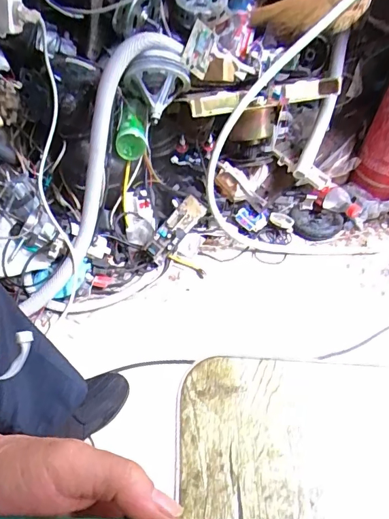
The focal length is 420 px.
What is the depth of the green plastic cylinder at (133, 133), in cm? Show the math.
Edge pixels: (130, 111), (130, 162)
True size ≈ 11.6 cm
Size in pixels = 162 - 111 = 51 px
Depth = focal length · true size / size in pixels = 420 · 11.6 / 51 = 95.5 cm
